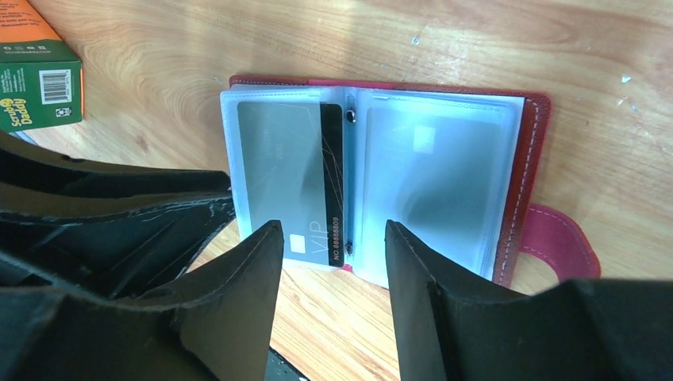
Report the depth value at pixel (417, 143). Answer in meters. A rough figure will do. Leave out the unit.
0.14

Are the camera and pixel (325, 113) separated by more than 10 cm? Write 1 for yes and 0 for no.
1

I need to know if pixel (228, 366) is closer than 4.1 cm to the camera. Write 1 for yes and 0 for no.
0

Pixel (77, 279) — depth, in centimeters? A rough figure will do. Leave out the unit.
14

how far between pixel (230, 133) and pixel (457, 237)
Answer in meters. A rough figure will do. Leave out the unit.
0.12

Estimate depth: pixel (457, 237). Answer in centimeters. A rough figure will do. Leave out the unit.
14

